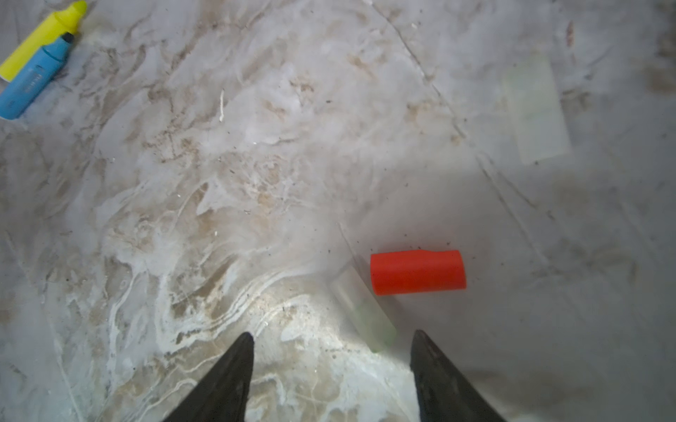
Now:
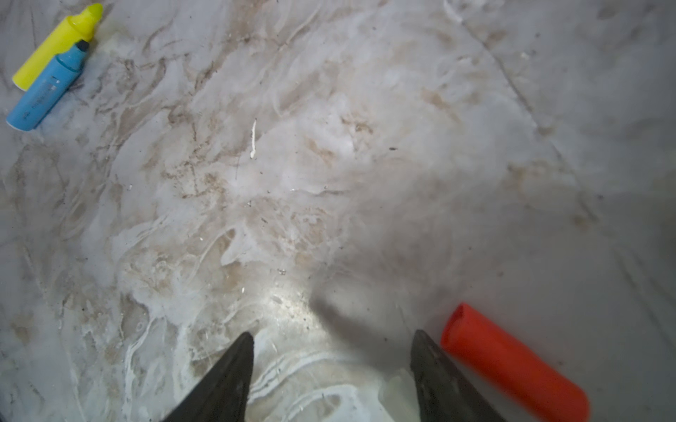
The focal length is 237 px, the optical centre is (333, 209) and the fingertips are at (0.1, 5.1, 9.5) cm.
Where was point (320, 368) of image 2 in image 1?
[280, 285]
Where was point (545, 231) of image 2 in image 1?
[433, 149]
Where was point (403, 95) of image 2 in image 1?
[334, 60]
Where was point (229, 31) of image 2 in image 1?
[199, 19]
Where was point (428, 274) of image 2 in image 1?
[357, 194]
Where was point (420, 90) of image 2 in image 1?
[346, 55]
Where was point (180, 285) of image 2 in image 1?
[161, 239]
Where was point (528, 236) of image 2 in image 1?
[423, 154]
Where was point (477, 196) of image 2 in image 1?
[388, 130]
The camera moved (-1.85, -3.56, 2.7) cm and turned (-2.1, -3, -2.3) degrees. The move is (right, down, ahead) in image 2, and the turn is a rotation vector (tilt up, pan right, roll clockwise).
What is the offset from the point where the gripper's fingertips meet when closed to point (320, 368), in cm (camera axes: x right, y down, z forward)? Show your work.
Same point in image 1: (280, 285)
Lens distortion: small
With the camera's turn undone = (280, 285) rotated by (2.1, 3, 2.3) degrees = (291, 273)
Parallax in y = 273 - 368 = -95 px
Pixels from centre = 273 - 209 = 64 px
Depth = (focal length * move down - pixels from centre * move ahead) / parallax = (237 * (-3.56) - 64 * 2.7) / (-95) = (-843.72 - 172.8) / (-95) = -1016.52 / (-95) = 10.7 cm
Right of the camera ~ -0.6 cm
Down from the camera ~ 6.7 cm
From the fingertips = (right, down, depth) - fingertips = (-0.6, 6.7, 10.7) - (0.1, 5.1, 9.5) = (-0.7, 1.6, 1.2) cm
Is that point where the fingertips would close? no
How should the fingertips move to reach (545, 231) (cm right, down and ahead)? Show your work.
Same point in image 1: (433, 149)
Lens distortion: small
With the camera's turn undone = (433, 149) rotated by (2.1, 3, 2.3) degrees = (452, 143)
Parallax in x = 452 - 545 = -93 px
Pixels from centre = 452 - 333 = 119 px
Depth = (focal length * move right - pixels from centre * move ahead) / parallax = (237 * (-1.85) - 119 * 2.7) / (-93) = (-438.45 - 321.3) / (-93) = -759.75 / (-93) = 8.2 cm
Right of the camera = (x - centre x) * depth / focal length = (545 - 333) * 8.2 / 237 = 7.3 cm
Down from the camera = (y - centre y) * depth / focal length = (231 - 209) * 8.2 / 237 = 0.8 cm
From the fingertips = (right, down, depth) - fingertips = (7.3, 0.8, 8.2) - (0.1, 5.1, 9.5) = (7.2, -4.3, -1.3) cm
Is that point where the fingertips would close? no
